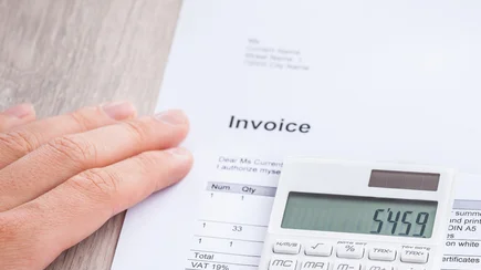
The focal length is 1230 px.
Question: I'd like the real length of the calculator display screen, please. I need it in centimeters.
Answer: about 5.9 cm

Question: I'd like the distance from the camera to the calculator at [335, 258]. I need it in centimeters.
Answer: about 47.7 cm

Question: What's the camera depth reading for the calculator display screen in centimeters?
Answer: about 48.6 cm

